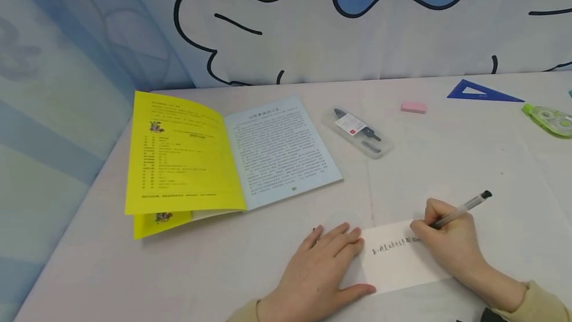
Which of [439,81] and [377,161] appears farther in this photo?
[439,81]

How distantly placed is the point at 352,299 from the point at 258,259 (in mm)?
142

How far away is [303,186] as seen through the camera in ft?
1.479

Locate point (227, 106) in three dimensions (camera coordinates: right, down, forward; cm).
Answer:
(-11.7, -12.1, 57.8)

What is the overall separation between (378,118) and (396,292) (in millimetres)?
319

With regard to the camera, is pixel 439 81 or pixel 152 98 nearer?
pixel 152 98

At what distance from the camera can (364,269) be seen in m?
0.370

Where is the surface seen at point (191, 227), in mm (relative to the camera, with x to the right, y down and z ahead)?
(-144, 113, 457)

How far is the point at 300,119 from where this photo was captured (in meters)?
0.532

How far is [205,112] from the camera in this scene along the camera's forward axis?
1.705 ft

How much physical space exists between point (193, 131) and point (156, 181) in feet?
0.377

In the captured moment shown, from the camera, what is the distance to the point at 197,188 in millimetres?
415

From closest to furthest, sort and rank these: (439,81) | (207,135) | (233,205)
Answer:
(233,205) < (207,135) < (439,81)

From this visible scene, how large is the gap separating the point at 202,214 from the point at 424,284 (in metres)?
0.316

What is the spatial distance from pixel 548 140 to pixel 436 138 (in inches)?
7.00

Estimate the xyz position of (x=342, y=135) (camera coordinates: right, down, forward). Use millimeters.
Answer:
(102, -50, 494)

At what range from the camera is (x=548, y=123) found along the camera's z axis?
0.429m

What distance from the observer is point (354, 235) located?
38.2cm

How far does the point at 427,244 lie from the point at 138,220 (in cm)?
39.2

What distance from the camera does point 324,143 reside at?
49.3 centimetres

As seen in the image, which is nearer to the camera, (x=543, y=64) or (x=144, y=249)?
(x=144, y=249)

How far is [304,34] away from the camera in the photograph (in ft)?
1.648

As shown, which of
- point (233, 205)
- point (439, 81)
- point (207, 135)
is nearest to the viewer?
point (233, 205)
